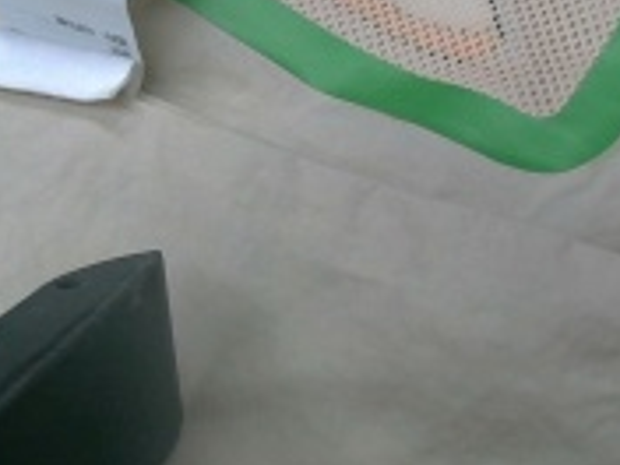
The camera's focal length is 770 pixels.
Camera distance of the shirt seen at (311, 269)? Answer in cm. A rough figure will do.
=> It's roughly 10 cm from the lens.
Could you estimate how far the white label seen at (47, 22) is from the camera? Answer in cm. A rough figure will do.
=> That's 12 cm.
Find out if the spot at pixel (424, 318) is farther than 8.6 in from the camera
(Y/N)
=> N
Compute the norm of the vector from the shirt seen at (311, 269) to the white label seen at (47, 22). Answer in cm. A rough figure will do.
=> Somewhere around 6 cm.
